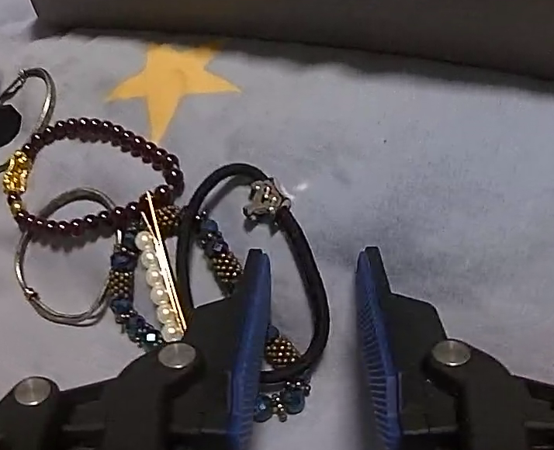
Taking the spot at (386,365) as the closer one, how much farther is the spot at (293,246), in cm?
approx. 4.7 centimeters
Depth to the spot at (54,336), please. In cm, please.
approx. 14.2 centimeters
Estimate the distance between the camera and the spot at (514,57). In cm, please.
approx. 12.5 centimeters
How far away does the spot at (4,173) sit from the point where this was shot, in cm?
approx. 16.8 centimeters
Estimate the distance between the camera and the spot at (197,195). In cm, please.
approx. 14.0 centimeters
